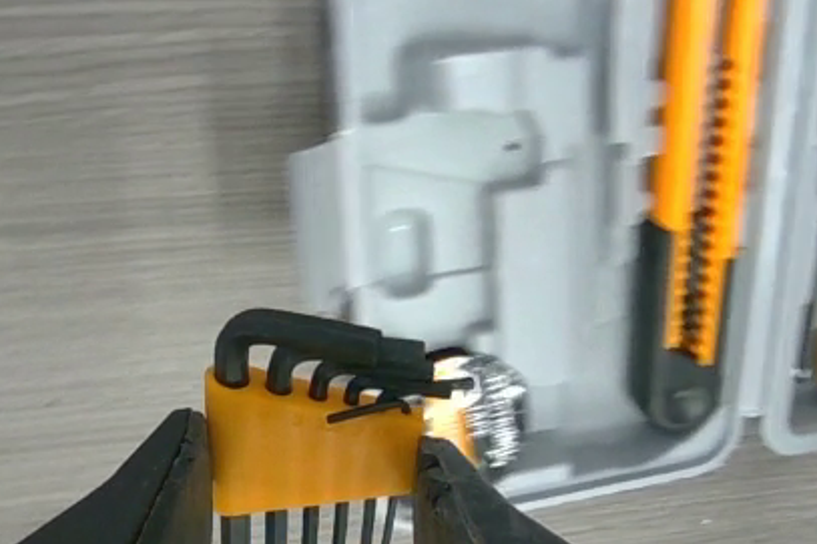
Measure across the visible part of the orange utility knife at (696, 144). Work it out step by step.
Physical span ≈ 2.3 cm
Endpoints: (664, 141), (747, 151)
Apparent span = √((747 - 664)² + (151 - 141)²) = 84 px
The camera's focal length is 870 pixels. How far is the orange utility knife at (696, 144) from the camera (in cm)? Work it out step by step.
Distance from the camera = focal length · physical span / apparent span = 870 · 2.3 / 84 = 23.8 cm
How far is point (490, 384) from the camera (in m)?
0.253
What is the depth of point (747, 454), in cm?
31.1
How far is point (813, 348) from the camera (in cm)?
28.4
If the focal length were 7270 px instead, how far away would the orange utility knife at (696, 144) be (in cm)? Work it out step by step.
Distance from the camera = focal length · physical span / apparent span = 7270 · 2.3 / 84 = 199.1 cm
